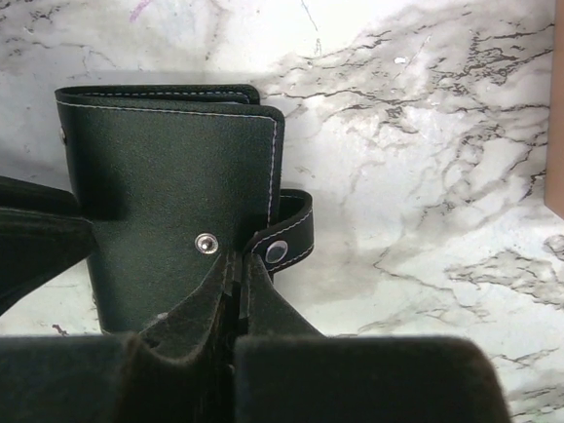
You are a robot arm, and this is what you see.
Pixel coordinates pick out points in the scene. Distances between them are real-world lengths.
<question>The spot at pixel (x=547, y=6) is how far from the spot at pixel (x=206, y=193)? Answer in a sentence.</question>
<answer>As the crow flies, the spot at pixel (x=206, y=193) to the spot at pixel (x=547, y=6) is 12.8 centimetres.</answer>
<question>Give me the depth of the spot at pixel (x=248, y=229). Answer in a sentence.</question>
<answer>The spot at pixel (x=248, y=229) appears at a camera distance of 15.3 centimetres.</answer>
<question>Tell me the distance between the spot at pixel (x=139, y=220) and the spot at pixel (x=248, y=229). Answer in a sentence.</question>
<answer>The straight-line distance between the spot at pixel (x=139, y=220) and the spot at pixel (x=248, y=229) is 4.1 centimetres.</answer>
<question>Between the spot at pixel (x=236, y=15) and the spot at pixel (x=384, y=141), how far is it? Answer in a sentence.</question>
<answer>The actual distance between the spot at pixel (x=384, y=141) and the spot at pixel (x=236, y=15) is close to 7.0 centimetres.</answer>
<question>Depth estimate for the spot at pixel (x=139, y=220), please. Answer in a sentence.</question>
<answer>The photo places the spot at pixel (x=139, y=220) at a depth of 15.4 centimetres.</answer>
